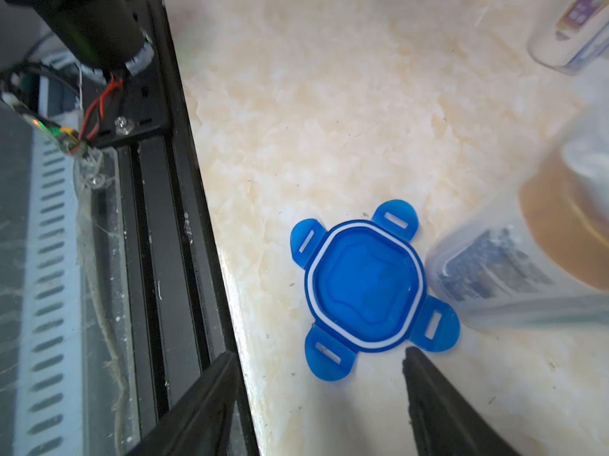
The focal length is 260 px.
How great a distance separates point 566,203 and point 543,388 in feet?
0.480

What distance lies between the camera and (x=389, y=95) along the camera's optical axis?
9.89 inches

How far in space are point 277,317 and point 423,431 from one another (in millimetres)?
118

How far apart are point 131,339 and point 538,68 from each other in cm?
44.3

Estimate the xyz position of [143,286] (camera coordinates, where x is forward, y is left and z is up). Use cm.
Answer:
(19.6, 11.6, -4.0)

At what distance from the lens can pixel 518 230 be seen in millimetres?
103

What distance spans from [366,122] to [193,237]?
0.600 feet

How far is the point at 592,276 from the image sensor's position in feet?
0.278

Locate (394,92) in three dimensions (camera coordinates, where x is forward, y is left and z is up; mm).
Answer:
(252, -93, 129)

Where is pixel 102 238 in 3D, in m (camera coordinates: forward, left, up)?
(0.209, 0.156, -0.007)

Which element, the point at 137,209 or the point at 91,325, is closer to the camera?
the point at 91,325

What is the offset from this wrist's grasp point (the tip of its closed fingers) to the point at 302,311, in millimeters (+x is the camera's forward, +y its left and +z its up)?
(89, 8, -8)

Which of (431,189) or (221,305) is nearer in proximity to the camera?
(221,305)

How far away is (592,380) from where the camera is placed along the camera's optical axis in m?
0.160

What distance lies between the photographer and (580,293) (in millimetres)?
92

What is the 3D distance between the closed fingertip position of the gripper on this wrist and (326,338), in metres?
0.082

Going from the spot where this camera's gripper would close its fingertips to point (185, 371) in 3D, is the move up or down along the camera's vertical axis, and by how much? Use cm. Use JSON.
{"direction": "down", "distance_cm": 3.9}

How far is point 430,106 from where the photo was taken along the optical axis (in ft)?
0.802

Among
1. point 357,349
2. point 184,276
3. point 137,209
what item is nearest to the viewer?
point 357,349

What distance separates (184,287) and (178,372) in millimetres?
52

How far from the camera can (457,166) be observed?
0.220 meters

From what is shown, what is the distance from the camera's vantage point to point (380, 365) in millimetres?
171

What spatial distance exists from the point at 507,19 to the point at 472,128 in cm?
17.3

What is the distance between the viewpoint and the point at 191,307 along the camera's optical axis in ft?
0.620

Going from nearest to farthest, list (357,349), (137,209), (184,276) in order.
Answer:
(357,349)
(184,276)
(137,209)

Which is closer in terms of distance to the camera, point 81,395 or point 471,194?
point 81,395

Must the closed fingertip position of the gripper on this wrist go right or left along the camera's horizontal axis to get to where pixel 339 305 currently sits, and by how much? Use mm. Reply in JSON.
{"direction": "right", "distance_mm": 19}
